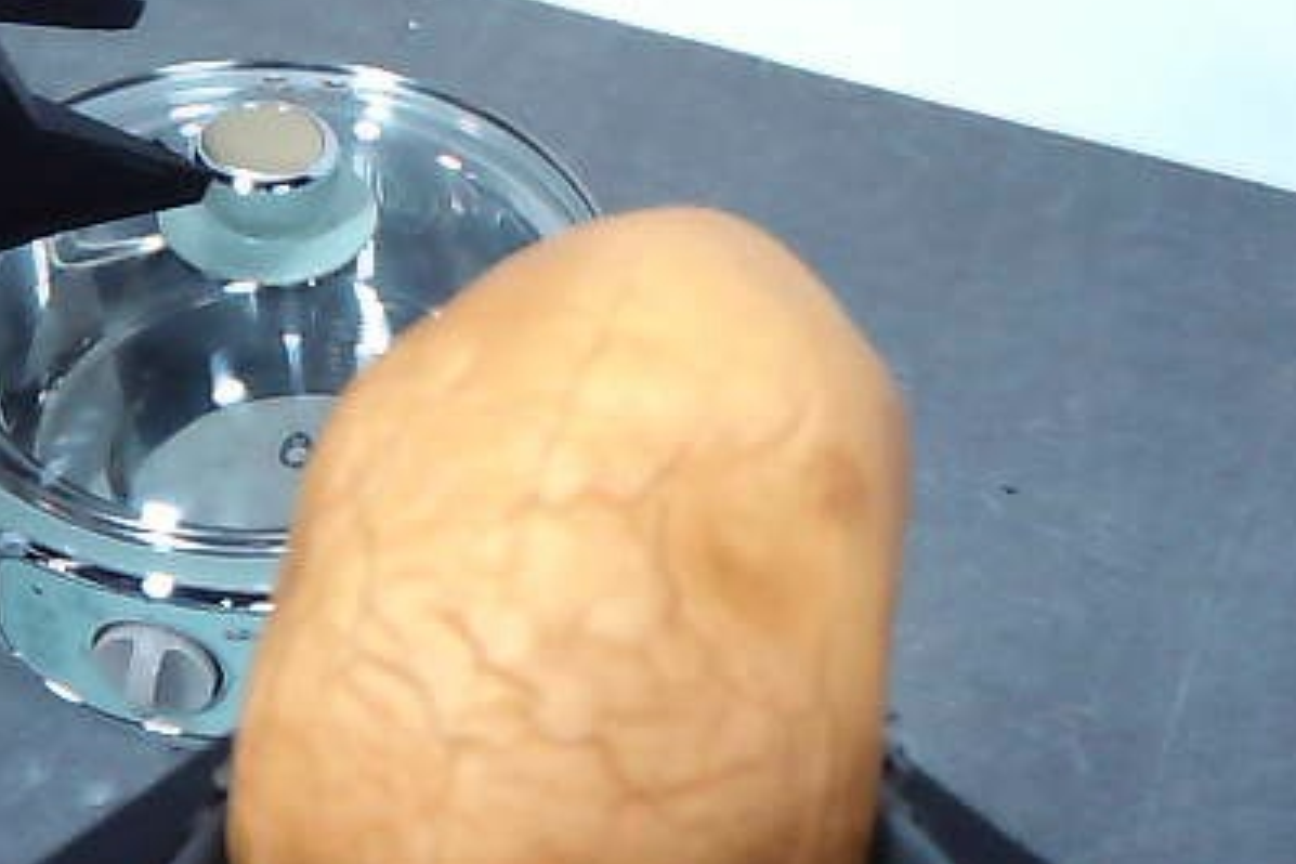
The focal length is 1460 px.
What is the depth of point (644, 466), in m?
0.100
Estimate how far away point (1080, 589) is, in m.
0.614
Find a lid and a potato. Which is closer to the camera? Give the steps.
Lid: pixel (144, 371), depth ≈ 59.7 cm
Potato: pixel (557, 787), depth ≈ 9.3 cm
Compare the depths: 9.3 < 59.7
Answer: potato
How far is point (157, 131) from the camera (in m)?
0.529
